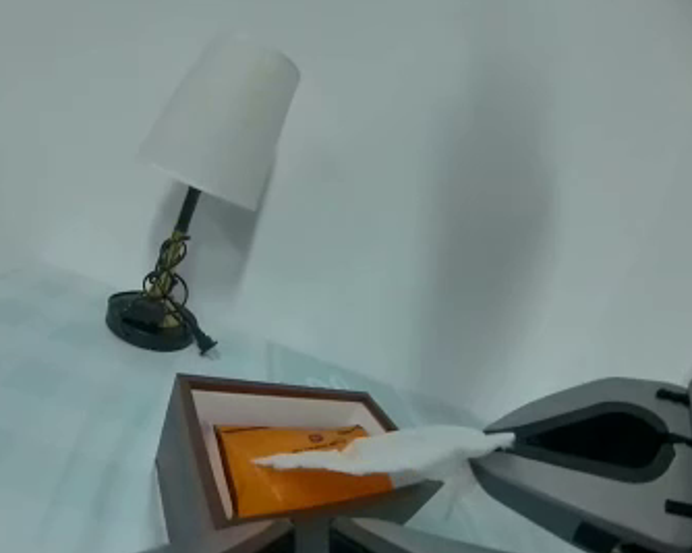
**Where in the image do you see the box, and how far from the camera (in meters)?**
(193, 458), 0.13 m

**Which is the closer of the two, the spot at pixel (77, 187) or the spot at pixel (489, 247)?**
spot at pixel (77, 187)

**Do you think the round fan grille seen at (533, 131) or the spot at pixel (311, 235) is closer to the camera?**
No round fan grille in this image

